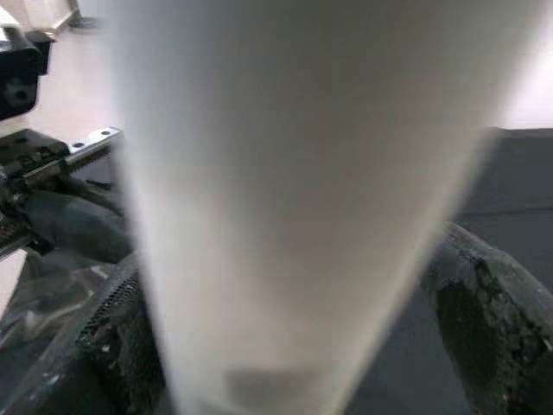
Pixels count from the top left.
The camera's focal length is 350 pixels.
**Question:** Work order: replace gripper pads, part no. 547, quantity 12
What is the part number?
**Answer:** Part no. 547

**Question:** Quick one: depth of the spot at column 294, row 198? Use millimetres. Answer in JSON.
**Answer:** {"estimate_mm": 48}

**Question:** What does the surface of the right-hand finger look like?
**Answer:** Dark, rough and worn

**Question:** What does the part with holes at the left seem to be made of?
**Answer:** It seems to be made of metal.

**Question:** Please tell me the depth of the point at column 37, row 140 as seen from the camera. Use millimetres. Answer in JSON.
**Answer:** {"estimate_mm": 181}

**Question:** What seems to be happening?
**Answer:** A gripper seems to be handling a pale, tapered object held very close to the camera.

